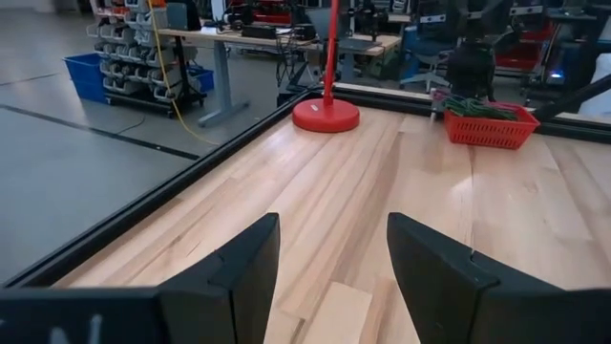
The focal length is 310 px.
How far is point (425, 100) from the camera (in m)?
0.771
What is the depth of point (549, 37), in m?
3.195
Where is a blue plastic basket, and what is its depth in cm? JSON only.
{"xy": [83, 63], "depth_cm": 310.2}
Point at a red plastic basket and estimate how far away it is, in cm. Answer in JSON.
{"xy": [482, 132], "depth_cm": 57.3}
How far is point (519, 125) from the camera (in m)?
0.546
